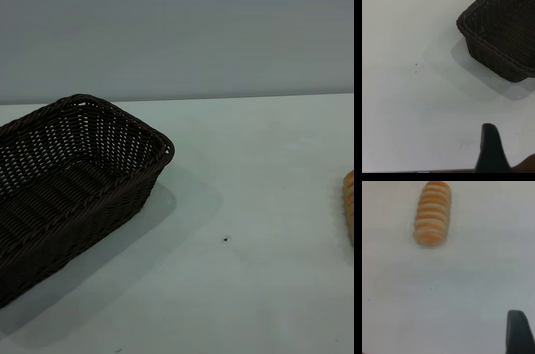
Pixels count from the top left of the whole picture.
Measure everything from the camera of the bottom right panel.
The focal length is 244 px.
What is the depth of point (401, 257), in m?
0.468
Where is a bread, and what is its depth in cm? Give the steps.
Pixel: (432, 213)
Opposite edges: (416, 211), (449, 215)
Size in pixels = √((449 - 416)² + (215 - 211)²) = 33 px
Physical size ≈ 6.3 cm
Distance = focal length × physical size / size in pixels = 244 × 6.3 / 33 = 46.6 cm
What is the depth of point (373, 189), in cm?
53.7
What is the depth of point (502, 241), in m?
0.488
